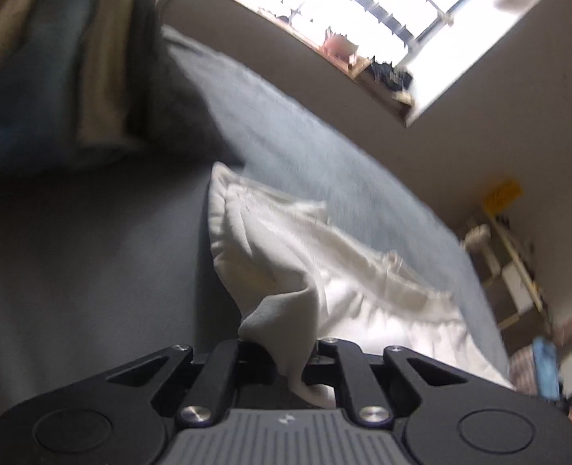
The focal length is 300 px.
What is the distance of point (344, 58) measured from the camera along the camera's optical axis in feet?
5.24

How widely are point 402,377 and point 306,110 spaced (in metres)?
1.55

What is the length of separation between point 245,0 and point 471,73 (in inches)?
49.09

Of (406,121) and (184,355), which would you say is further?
(406,121)

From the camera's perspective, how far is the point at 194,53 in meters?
0.64

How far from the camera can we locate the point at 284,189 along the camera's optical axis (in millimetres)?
452

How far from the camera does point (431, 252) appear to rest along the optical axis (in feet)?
2.39

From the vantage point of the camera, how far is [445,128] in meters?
1.42

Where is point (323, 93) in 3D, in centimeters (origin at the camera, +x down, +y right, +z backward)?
(-70.6, 18.8, -141.4)

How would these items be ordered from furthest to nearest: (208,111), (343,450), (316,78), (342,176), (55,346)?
(316,78) > (342,176) > (208,111) > (55,346) > (343,450)

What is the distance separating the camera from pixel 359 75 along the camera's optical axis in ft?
4.71

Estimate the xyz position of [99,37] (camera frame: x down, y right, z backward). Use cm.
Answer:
(-19.8, -18.4, -21.0)

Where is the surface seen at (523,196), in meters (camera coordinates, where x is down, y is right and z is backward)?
(-0.273, 1.556, -1.524)

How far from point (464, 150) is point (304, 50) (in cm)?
102.3

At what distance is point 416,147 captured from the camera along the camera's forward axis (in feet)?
4.97

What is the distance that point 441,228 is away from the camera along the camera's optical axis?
976 mm

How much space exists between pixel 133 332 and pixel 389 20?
91.48 inches

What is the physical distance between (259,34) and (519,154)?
1.62 m

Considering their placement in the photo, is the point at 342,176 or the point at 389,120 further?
the point at 389,120

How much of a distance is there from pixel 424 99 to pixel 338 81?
505mm

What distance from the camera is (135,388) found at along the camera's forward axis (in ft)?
0.21

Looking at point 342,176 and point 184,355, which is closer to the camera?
point 184,355

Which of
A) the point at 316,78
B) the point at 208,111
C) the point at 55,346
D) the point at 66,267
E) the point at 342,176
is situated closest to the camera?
the point at 55,346
